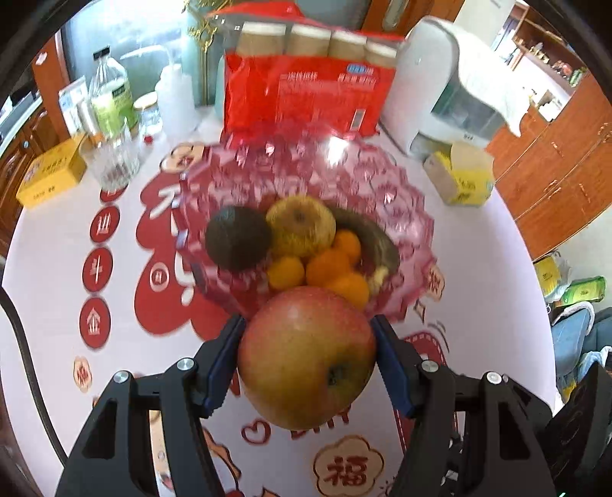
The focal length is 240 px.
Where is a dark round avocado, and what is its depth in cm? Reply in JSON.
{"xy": [239, 235], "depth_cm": 17.1}
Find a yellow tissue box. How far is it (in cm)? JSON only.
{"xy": [462, 178], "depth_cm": 33.7}
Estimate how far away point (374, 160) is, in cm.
28.5
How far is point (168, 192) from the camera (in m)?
0.271
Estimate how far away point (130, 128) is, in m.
0.281
